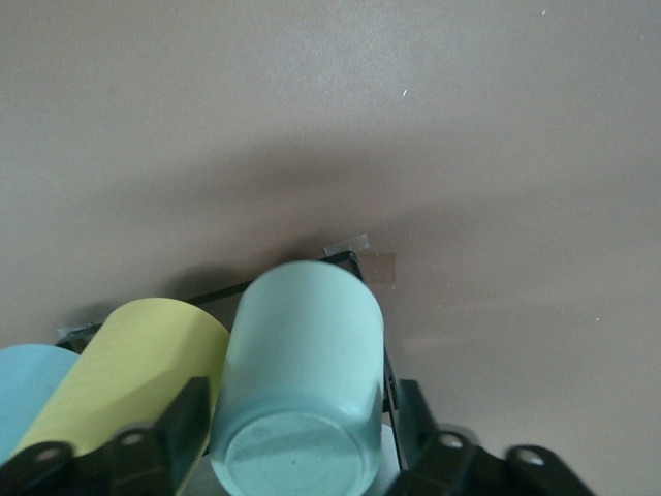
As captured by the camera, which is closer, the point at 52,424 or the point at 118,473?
the point at 118,473

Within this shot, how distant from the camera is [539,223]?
0.890 ft

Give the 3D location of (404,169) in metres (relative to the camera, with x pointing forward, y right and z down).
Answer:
(0.258, 0.046, -0.051)

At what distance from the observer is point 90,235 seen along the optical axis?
0.883 ft

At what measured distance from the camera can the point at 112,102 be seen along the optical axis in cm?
24.2

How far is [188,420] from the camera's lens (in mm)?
130

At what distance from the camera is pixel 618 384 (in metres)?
0.315

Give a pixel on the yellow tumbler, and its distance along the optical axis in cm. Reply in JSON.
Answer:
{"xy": [135, 362], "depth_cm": 16.3}

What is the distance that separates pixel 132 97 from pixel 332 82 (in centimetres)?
12.2

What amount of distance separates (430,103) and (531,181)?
0.085 m

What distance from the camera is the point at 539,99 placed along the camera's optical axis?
9.65 inches

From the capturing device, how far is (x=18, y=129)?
24.7 centimetres

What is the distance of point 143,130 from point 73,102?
43mm

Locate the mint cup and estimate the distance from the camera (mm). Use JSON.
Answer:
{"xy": [306, 352], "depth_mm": 141}

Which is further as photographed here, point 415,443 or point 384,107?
point 384,107

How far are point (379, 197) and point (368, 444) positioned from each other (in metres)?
0.166

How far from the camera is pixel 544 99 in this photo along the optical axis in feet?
0.804

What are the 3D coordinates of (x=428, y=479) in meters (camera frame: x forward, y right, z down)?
(0.091, 0.022, 0.053)

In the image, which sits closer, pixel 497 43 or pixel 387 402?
pixel 497 43
